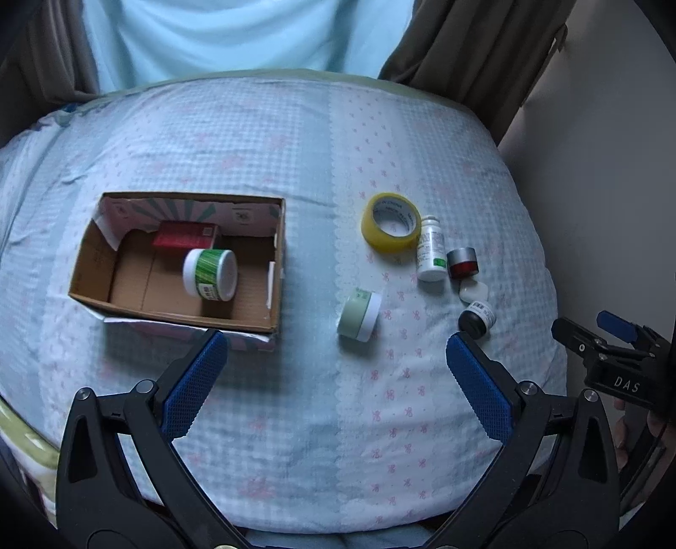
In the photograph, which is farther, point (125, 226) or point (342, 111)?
point (342, 111)

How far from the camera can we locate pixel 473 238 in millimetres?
451

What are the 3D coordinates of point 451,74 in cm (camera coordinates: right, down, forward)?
(35.9, -58.8, 62.0)

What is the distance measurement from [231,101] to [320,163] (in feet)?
0.998

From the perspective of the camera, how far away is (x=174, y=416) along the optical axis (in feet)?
0.202

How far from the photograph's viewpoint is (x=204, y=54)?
648 millimetres

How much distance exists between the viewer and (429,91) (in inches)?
26.93

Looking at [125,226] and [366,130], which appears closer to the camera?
[125,226]

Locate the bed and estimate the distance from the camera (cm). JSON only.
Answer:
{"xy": [296, 139], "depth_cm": 48.1}

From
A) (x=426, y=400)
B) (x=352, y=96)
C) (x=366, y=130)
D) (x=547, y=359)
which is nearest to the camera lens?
(x=426, y=400)

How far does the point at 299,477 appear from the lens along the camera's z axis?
0.821 ft

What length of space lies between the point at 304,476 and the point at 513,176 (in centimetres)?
99.5

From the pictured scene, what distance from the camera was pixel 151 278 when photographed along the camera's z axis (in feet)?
1.077

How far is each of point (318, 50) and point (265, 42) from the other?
195 mm

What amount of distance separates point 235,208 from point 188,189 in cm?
16.6

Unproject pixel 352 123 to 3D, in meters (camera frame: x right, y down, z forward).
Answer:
(0.030, -0.302, 0.526)

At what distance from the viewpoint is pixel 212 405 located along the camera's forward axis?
0.276 metres

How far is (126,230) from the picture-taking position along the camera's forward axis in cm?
33.3
